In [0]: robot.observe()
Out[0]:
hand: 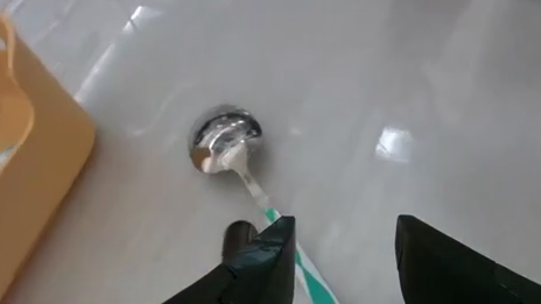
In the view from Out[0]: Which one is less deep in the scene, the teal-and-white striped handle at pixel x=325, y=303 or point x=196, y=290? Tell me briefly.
Going with point x=196, y=290.

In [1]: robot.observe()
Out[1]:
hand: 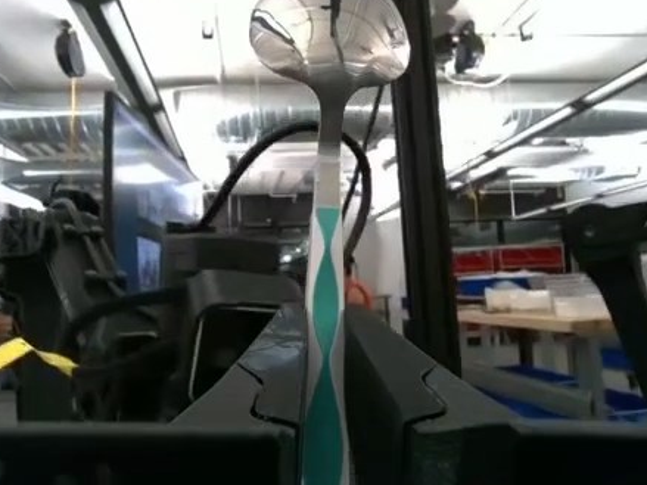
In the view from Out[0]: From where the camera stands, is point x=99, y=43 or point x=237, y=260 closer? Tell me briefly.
Point x=237, y=260, by the look of it.

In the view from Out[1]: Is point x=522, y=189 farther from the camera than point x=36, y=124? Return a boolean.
true

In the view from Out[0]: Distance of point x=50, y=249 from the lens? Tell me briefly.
Roughly 9.3 inches.

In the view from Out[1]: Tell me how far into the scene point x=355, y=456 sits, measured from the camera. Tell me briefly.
Point x=355, y=456 sits about 3.5 inches away.

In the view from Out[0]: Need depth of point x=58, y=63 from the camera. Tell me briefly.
About 12.4 inches from the camera.

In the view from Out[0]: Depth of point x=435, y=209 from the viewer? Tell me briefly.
The camera is 7.2 inches from point x=435, y=209.

